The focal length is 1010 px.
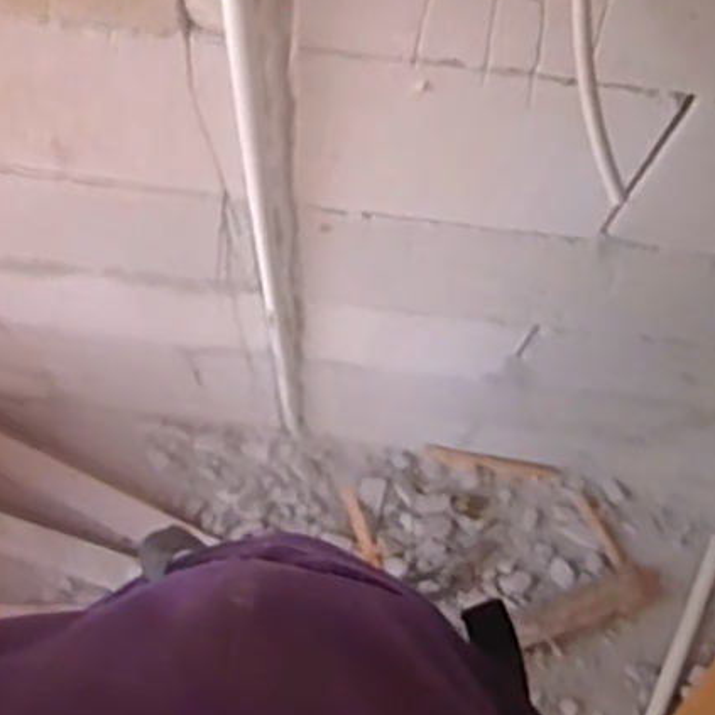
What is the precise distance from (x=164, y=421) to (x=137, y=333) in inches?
15.38

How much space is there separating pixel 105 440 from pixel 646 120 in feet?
3.274

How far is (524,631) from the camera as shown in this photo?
1423 mm

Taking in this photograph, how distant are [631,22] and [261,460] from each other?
1.026 m

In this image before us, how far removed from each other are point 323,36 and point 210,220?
265 mm

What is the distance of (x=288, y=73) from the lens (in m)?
0.617

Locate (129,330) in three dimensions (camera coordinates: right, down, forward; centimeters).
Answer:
(-24.8, -2.9, 108.6)

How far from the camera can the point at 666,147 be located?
2.125ft

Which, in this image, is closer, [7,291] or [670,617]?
[7,291]

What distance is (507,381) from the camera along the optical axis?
1.123 m

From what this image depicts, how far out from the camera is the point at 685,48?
55.9 centimetres

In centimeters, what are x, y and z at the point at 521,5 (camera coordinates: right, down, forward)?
(8.5, -18.2, 53.4)

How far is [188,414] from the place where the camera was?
1401 mm

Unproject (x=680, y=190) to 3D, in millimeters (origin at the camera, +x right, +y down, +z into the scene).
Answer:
(217, -113, 697)

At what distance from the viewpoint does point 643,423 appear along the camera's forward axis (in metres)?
1.237

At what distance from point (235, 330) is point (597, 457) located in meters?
0.622

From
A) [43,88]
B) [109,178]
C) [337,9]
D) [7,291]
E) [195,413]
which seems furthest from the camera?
[195,413]

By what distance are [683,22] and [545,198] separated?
0.205 metres

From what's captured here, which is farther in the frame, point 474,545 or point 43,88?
point 474,545

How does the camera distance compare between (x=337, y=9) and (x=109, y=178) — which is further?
(x=109, y=178)

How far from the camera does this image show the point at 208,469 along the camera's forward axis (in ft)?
4.762

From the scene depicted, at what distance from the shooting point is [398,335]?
111.8 centimetres

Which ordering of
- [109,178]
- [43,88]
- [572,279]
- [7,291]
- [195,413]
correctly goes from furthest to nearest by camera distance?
[195,413]
[7,291]
[572,279]
[109,178]
[43,88]
